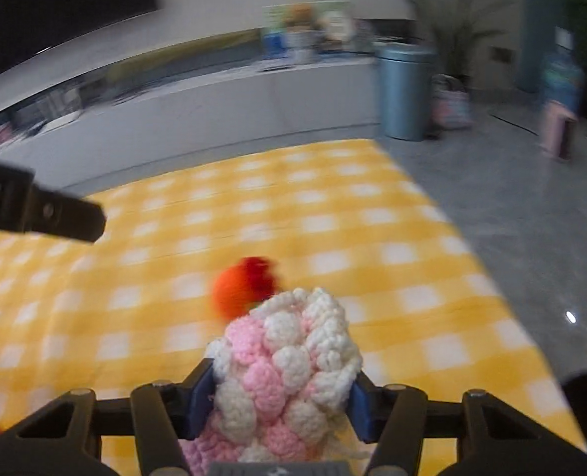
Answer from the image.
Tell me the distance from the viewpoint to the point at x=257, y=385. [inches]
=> The depth is 4.4 in.
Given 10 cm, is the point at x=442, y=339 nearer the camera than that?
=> No.
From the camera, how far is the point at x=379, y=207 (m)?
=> 0.349 m from the camera.
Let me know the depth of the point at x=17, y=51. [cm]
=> Depth: 122.4 cm.
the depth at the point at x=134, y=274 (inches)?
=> 12.6 in or so.
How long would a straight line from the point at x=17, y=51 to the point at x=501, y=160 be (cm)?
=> Around 214.6 cm, point to point.
